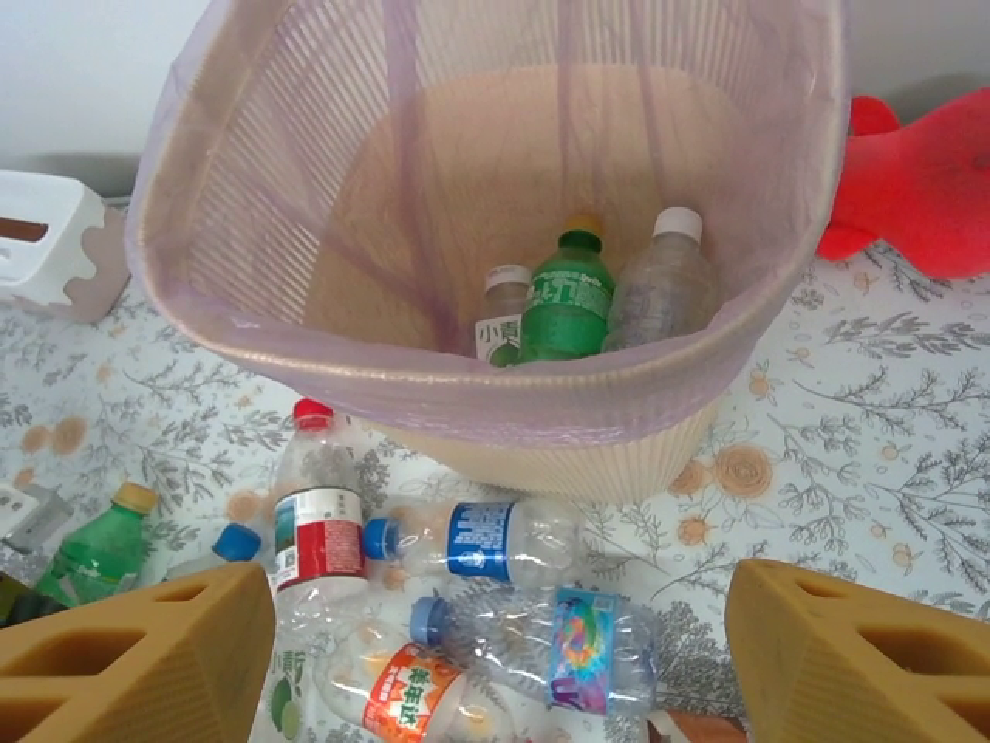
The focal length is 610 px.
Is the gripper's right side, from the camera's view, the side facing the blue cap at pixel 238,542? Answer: no
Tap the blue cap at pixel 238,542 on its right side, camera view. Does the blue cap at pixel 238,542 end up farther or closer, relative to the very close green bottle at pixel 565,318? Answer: farther
